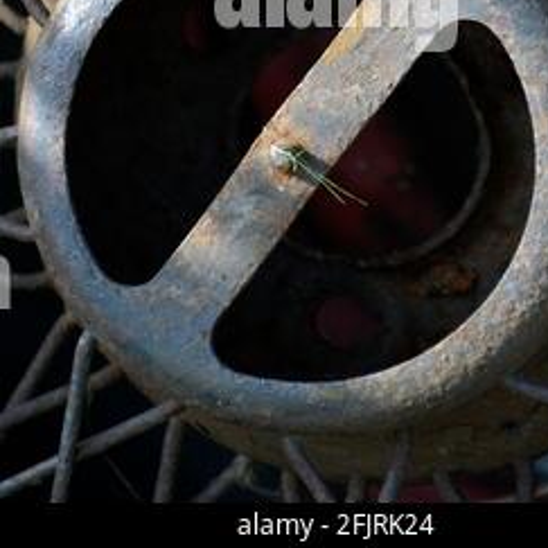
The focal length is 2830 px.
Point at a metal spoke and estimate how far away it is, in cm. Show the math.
Position in the image: (73, 418)
Edges: (57, 501), (86, 332)
Apparent size = sqrt((86 - 57)^2 + (501 - 332)^2) = 171 px
Physical size ≈ 5.7 cm
Depth = focal length * physical size / apparent size = 2830 * 5.7 / 171 = 94.3 cm
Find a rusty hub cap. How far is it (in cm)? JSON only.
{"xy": [325, 120], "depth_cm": 88.5}
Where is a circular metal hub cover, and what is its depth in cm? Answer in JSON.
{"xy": [325, 129], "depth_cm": 88.5}
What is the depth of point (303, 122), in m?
0.89
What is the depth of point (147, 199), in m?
0.97
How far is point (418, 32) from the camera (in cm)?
87.4
